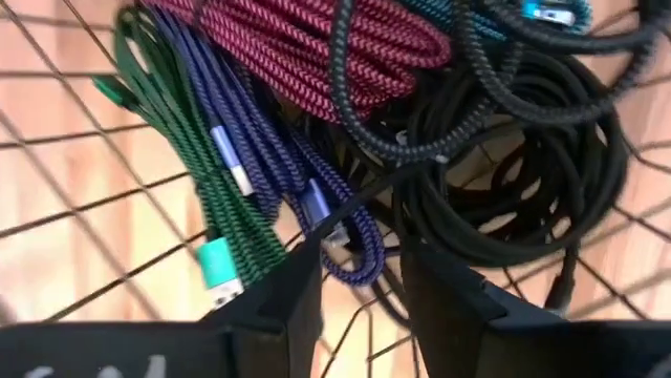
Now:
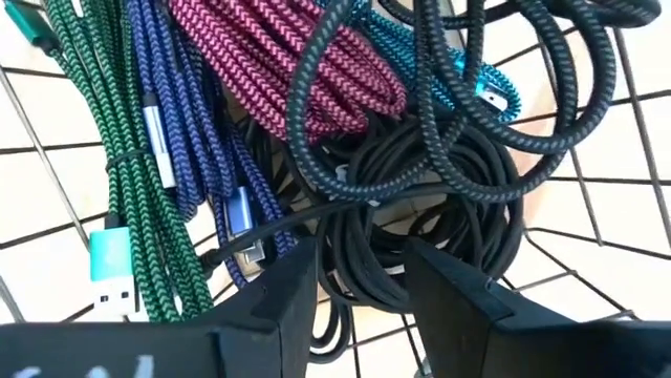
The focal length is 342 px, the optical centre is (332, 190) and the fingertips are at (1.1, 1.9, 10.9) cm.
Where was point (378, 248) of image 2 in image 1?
[460, 206]
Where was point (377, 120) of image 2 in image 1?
[426, 76]
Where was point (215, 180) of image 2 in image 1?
[286, 177]
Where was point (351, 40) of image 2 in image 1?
[379, 6]
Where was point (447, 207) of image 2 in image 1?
[527, 147]
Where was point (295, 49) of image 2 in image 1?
[326, 34]
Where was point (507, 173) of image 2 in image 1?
[589, 89]
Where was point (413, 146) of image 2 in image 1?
[470, 90]
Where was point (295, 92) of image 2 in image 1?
[334, 71]
